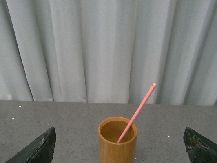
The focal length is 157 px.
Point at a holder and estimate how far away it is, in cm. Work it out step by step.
Location: (117, 148)
Edge pixels: (99, 149), (134, 149)
Apparent span = 134 - 99 = 35 px
Actual span: about 7.1 cm
Depth = focal length * actual span / apparent span = 157 * 7.1 / 35 = 31.8 cm
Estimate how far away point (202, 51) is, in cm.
56.2
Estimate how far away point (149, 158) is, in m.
0.404
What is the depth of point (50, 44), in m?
0.536
